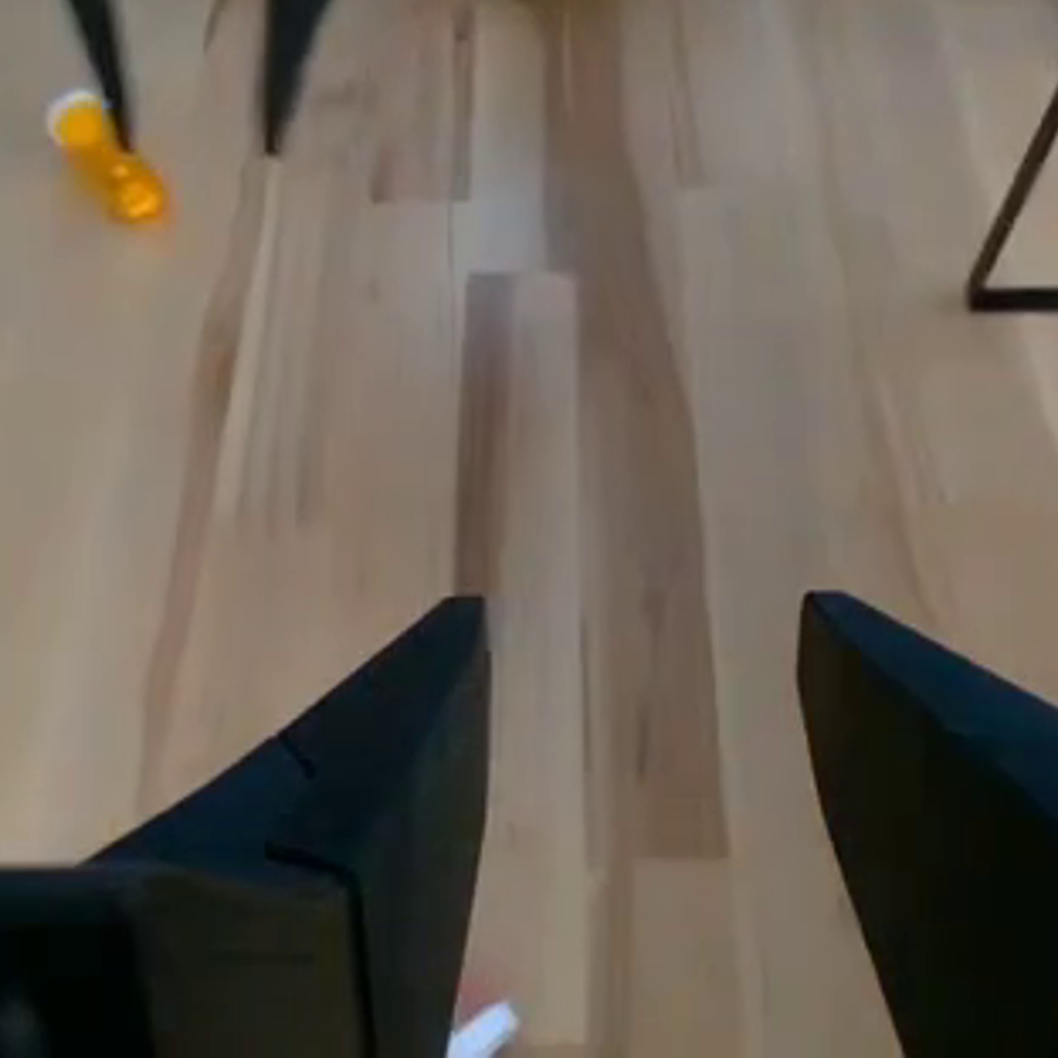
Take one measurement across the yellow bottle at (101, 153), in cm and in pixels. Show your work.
Real size ≈ 6.4 cm
Edges: (59, 98), (152, 220)
Apparent size = √((152 − 59)² + (220 − 98)²) = 153 px
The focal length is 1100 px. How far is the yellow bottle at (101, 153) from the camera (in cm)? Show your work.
Depth = focal length × real size ÷ apparent size = 1100 × 6.4 ÷ 153 = 46.0 cm
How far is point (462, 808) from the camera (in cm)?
8.6
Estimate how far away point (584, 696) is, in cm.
35.7
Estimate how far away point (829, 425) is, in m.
0.410
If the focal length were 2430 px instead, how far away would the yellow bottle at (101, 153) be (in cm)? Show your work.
Depth = focal length × real size ÷ apparent size = 2430 × 6.4 ÷ 153 = 101.6 cm
